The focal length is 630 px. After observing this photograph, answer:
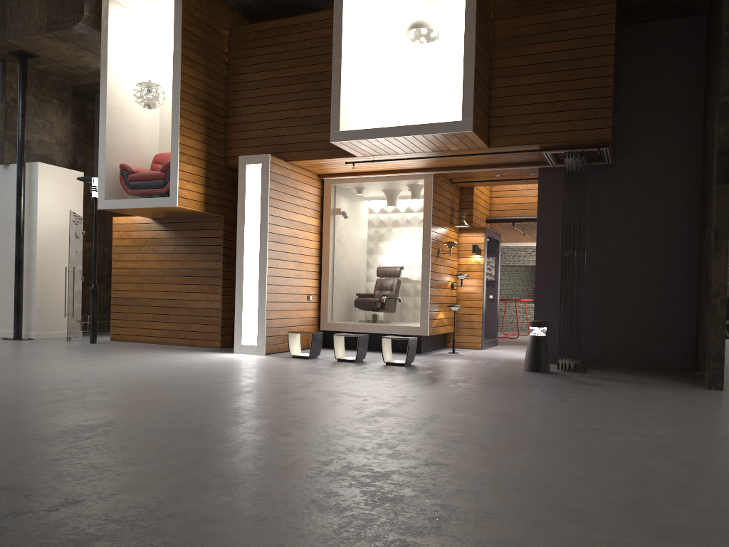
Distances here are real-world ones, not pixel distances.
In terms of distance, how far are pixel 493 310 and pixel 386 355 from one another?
4.79 meters

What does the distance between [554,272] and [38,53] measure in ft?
31.7

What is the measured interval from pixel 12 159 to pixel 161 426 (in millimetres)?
9584

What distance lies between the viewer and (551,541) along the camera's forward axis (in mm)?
2511

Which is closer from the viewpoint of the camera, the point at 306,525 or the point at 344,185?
the point at 306,525

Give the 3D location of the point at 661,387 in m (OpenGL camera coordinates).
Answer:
(3.40, -0.95, -7.21)

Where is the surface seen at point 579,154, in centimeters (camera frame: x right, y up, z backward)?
(309, 215, -904)

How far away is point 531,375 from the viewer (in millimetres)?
8027

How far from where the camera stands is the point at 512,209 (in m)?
13.0

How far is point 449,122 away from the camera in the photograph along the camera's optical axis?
26.4 feet

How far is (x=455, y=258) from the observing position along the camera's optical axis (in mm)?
11883

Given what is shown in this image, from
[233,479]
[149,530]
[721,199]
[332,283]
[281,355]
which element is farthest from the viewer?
[332,283]

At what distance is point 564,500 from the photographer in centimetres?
304

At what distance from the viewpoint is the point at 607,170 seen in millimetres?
9466

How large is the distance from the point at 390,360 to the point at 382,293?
3.20 meters

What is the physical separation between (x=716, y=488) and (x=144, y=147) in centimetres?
1010

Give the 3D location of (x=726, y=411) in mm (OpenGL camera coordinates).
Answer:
(3291, -966, -5732)

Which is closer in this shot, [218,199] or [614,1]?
[614,1]

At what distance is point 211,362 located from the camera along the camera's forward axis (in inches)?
333

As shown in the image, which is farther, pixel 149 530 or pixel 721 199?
pixel 721 199

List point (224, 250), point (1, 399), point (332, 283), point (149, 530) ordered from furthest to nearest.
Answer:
point (332, 283), point (224, 250), point (1, 399), point (149, 530)

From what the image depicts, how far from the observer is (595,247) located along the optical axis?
9.54m

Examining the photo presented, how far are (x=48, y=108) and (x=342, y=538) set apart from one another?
1259cm
